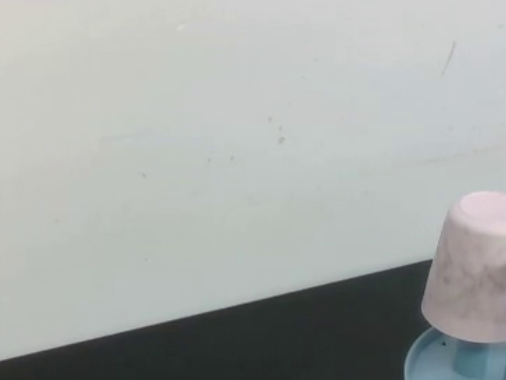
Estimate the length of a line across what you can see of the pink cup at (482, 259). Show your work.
Real size ≈ 10.6 cm
Edges: (460, 340), (501, 193)
Size in pixels = √((501 − 460)² + (340 − 193)²) = 153 px
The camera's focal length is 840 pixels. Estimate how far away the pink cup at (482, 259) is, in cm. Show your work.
Depth = focal length × real size / size in pixels = 840 × 10.6 / 153 = 58.2 cm
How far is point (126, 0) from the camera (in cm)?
57.4
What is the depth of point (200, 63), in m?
0.618
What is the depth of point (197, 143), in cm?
65.2
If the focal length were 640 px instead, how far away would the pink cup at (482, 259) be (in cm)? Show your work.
Depth = focal length × real size / size in pixels = 640 × 10.6 / 153 = 44.3 cm
